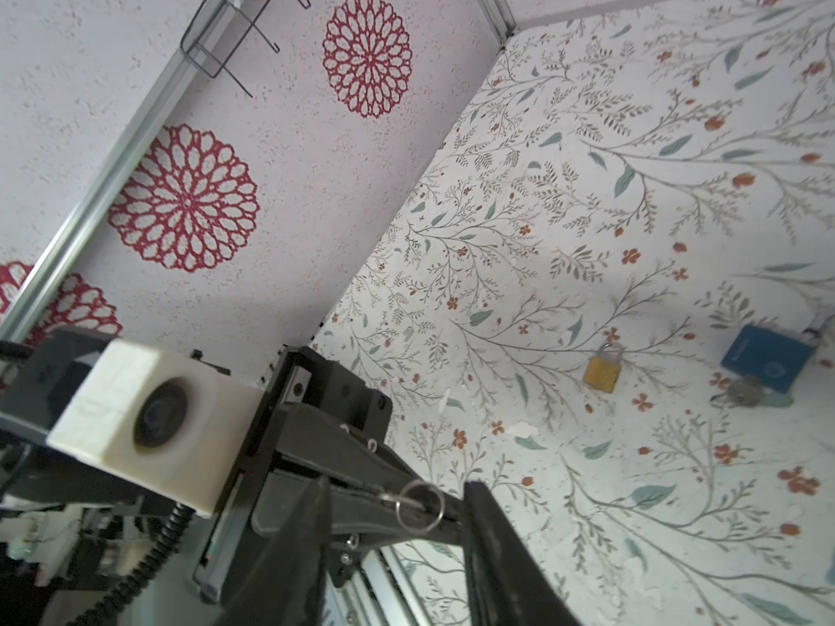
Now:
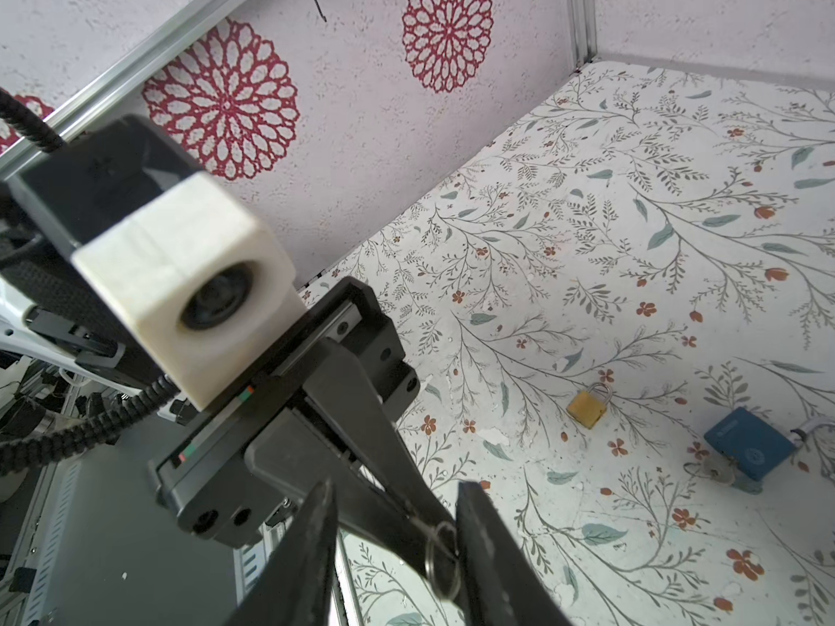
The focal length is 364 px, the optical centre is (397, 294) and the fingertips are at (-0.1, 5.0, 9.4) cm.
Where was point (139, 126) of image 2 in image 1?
[62, 332]
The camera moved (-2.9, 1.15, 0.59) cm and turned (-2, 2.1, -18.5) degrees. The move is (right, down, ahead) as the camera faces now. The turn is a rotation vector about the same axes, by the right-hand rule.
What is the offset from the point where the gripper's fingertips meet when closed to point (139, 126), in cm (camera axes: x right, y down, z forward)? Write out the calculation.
Match in image 1: (62, 332)
Lens distortion: small
Without the rotation = (62, 332) rotated by (2, -2.1, 18.5) degrees = (43, 206)
Disparity in x = 43 - 139 = -96 px
Pixels from centre = 43 - 397 = -354 px
Depth = (focal length * move right - pixels from centre * move ahead) / disparity = (364 * (-2.9) - (-354) * 0.59) / (-96) = (-1055.6 - (-208.86)) / (-96) = -846.74 / (-96) = 8.8 cm
Right of the camera ~ -6.3 cm
Down from the camera ~ -3.9 cm
Offset = (right, down, depth) - fingertips = (-6.3, -3.9, 8.8) - (-0.1, 5.0, 9.4) = (-6.2, -8.9, -0.6) cm
Would closing now pinch that exact spot? no
